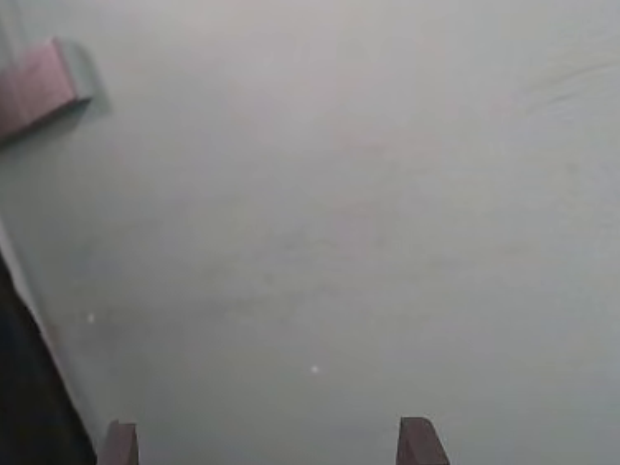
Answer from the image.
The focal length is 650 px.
In this picture, how far from the camera is the point at 136,353? (Unit: metres)
Its depth is about 0.942 metres.
Is the camera more than 0.65 metres away from the point at 25,91?
yes
How much farther from the viewer is the point at 271,457 than the point at 495,221? (Unit: metres)
Around 0.169 metres deeper.
Is the point at 419,134 at a shallower depth than the point at 266,350?
yes
